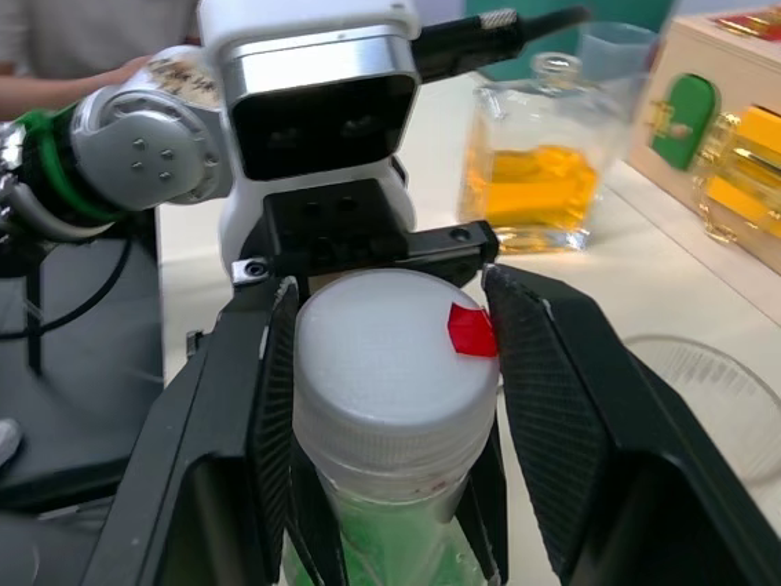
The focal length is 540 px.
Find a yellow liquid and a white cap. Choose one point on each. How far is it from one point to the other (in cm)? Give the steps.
Yellow liquid: pixel (535, 192), depth: about 37.9 cm
White cap: pixel (393, 410), depth: about 8.9 cm
Offset in the image plane: about 14.4 cm
Depth offset = 37.9 - 8.9 = 29.0 cm
Straight-line distance = sqrt(offset in the image plane^2 + depth offset^2) = sqrt(14.4^2 + 29.0^2) = 32.4 cm
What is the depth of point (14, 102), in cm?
82.3
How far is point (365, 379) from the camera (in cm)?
9.3
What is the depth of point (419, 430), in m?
0.09
